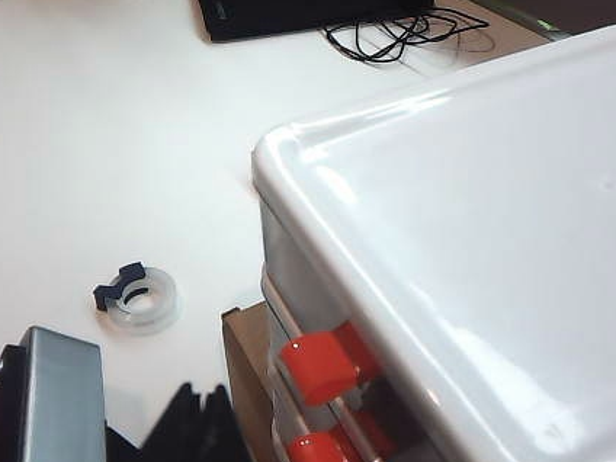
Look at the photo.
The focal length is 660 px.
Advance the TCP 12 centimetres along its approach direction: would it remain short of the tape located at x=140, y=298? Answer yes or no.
yes
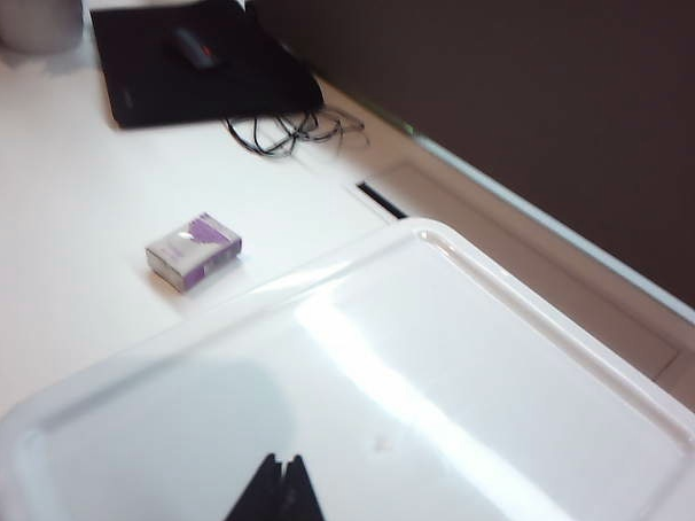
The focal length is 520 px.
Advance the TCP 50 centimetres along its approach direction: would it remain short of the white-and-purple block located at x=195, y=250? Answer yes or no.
no
